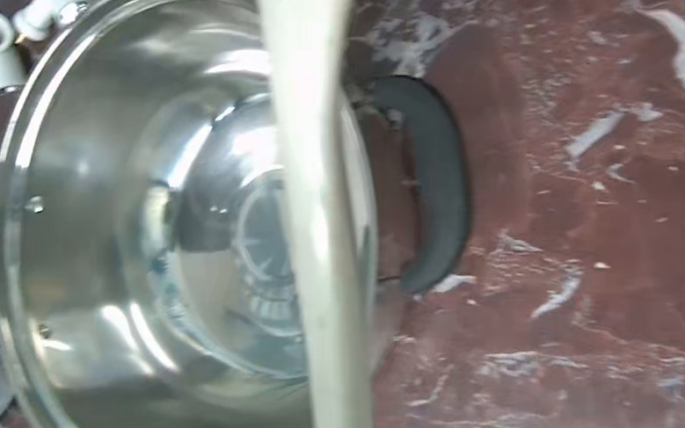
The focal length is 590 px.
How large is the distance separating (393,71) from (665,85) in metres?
0.156

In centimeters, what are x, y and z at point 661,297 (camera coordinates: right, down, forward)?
(16.6, 3.9, 30.8)

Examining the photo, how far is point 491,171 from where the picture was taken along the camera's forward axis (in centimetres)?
34.7

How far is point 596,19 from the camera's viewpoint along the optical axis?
32.0 cm

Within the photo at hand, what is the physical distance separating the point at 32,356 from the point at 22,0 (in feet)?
1.103

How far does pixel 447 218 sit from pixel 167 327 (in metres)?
0.266

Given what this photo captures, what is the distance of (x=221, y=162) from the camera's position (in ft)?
1.402

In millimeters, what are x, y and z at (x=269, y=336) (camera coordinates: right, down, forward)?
(-50, 76, 414)

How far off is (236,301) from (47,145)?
15.6 centimetres

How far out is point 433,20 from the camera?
0.363 metres

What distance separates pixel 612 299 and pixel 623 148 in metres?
0.076

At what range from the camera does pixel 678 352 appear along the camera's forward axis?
305 mm

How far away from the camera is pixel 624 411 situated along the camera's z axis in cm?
31.6

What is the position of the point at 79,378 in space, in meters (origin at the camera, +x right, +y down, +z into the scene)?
(-0.160, 0.092, 0.374)

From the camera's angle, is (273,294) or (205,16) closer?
(205,16)

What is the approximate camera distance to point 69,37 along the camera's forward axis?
13.36 inches

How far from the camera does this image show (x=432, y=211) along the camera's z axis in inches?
9.27

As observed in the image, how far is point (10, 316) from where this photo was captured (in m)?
0.367

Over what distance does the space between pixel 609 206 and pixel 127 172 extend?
0.999 ft
